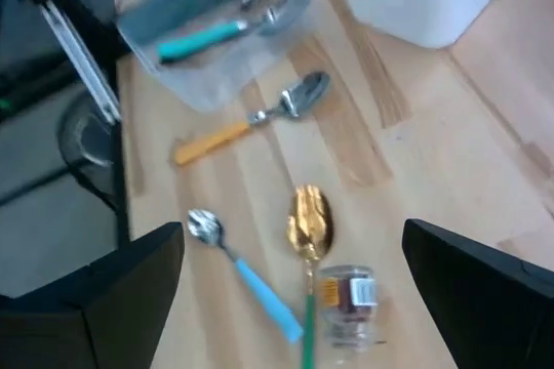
**If this photo were printed on thin paper and held up to a light, would the blue-handled spoon at (206,230) look to the right or left of the spice jar when seen from the back?
A. left B. right**
B

**A bar sliding in from the right side of the image would reach which one last, the blue-handled spoon at (206,230) or the gold spoon at (309,218)?
A. the blue-handled spoon B. the gold spoon**
A

**Moving your eyes downward from the top of the picture, which do you hit first: the spice jar or the gold spoon at (309,218)?
A. the gold spoon B. the spice jar**
A

